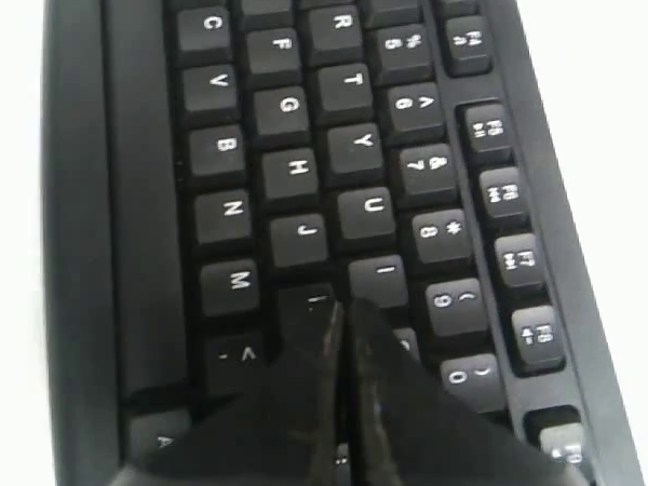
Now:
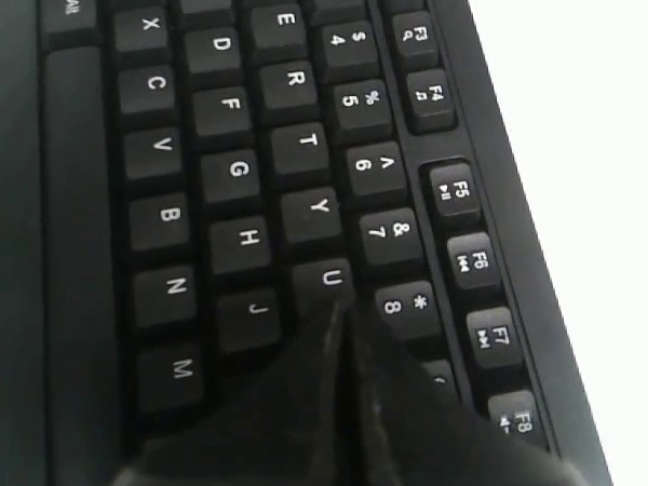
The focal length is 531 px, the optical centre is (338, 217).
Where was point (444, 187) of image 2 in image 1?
[478, 125]
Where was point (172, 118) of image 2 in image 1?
[227, 58]
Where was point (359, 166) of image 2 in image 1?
[400, 105]
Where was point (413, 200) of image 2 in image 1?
[449, 137]
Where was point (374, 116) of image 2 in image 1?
[415, 59]
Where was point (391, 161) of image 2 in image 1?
[429, 101]
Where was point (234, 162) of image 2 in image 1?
[285, 98]
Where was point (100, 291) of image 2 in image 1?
[166, 210]
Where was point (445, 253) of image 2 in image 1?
[478, 185]
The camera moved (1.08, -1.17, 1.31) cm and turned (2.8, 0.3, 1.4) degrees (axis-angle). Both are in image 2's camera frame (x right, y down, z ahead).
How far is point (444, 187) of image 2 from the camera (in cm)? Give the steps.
Same point in image 1: (478, 125)
Lens distortion: small
Corrected for the turn = (478, 125) rotated by (-2.8, -0.3, -1.4) degrees = (472, 148)
Shift in y = 148 - 187 = -39 px
Pixels from centre = 148 - 217 = -69 px
Depth = (focal length × move down - pixels from centre × move ahead) / shift = (531 × (-1.17) - (-69) × 1.31) / (-39) = (-621.27 - (-90.39)) / (-39) = -530.88 / (-39) = 13.6 cm
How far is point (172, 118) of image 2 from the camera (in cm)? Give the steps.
Same point in image 1: (227, 58)
Lens distortion: small
Corrected for the turn = (227, 58) rotated by (-2.8, -0.3, -1.4) degrees = (222, 88)
Shift in x = 222 - 172 = 50 px
Pixels from centre = 222 - 338 = -116 px
Depth = (focal length × move right - pixels from centre × move ahead) / shift = (531 × 1.08 - (-116) × 1.31) / 50 = (573.48 - (-151.96)) / 50 = 725.44 / 50 = 14.5 cm
